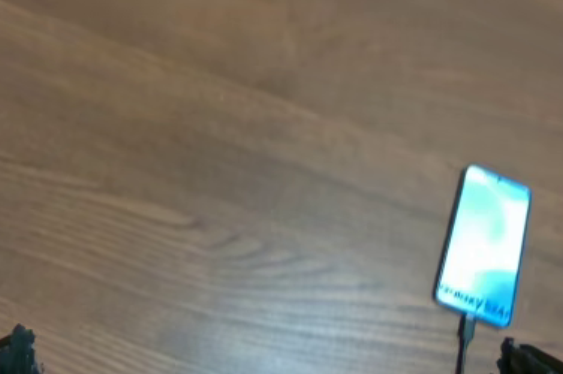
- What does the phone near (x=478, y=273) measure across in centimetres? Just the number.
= 7.9
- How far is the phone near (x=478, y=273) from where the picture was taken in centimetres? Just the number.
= 47.4
